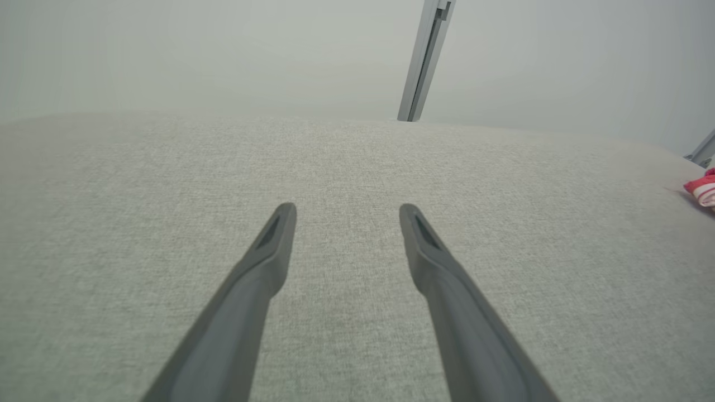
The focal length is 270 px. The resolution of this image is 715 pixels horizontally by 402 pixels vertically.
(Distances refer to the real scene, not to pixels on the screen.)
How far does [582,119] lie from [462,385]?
0.961 m

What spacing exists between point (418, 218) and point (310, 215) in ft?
0.403

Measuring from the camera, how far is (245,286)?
6.9 centimetres

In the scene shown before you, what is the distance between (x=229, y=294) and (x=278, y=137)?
0.254 meters

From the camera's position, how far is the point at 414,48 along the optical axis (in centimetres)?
60.1

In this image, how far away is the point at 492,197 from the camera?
0.798 ft

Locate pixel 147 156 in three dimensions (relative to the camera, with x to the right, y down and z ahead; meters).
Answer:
(-0.191, -0.032, 0.244)

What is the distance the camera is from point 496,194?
24.8cm

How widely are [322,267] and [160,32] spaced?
0.607 meters

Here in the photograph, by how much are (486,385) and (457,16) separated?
69.2 cm

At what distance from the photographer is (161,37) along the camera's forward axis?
516 millimetres

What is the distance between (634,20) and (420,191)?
80.8cm

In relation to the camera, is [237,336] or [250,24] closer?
[237,336]

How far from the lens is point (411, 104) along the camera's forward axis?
686mm

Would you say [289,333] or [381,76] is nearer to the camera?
[289,333]

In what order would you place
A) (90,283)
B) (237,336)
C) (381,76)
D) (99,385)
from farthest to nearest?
(381,76), (90,283), (99,385), (237,336)

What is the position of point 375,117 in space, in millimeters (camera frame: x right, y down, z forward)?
(42, -183, 679)

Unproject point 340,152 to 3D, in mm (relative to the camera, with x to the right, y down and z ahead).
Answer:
(-18, -41, 283)

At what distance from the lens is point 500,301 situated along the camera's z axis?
16.4cm

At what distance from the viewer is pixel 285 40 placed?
1.807ft

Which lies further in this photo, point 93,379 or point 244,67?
point 244,67

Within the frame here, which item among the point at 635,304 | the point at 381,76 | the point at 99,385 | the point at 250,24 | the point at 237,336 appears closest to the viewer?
the point at 237,336

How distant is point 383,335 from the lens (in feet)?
0.464
